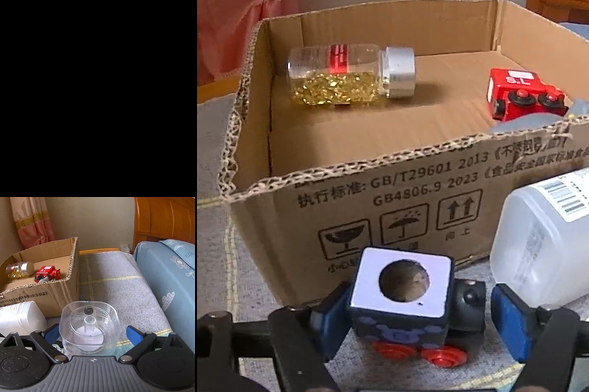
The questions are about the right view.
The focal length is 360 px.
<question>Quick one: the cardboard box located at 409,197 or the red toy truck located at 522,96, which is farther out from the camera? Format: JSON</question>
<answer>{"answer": "red toy truck"}</answer>
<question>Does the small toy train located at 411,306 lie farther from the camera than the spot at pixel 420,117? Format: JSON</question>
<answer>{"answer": false}</answer>
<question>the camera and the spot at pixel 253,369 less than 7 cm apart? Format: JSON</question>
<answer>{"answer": false}</answer>
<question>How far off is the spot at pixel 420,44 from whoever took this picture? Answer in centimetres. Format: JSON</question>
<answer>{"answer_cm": 34.5}</answer>
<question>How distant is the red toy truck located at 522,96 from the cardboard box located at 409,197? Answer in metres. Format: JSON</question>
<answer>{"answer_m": 0.132}</answer>
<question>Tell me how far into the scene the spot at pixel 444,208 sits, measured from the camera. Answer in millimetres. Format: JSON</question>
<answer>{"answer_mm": 144}</answer>
